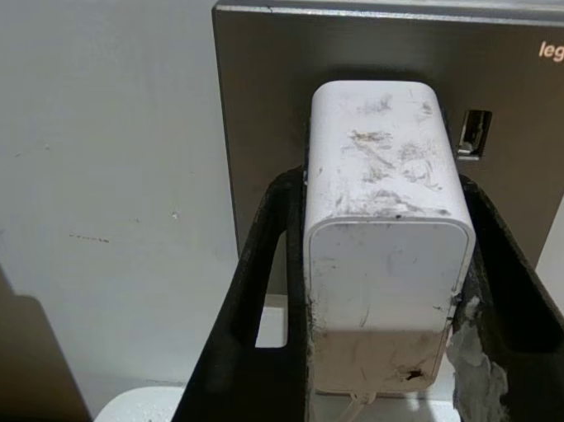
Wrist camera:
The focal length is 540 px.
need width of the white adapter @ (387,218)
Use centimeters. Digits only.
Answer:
3.0
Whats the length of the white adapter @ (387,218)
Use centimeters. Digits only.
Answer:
7.0
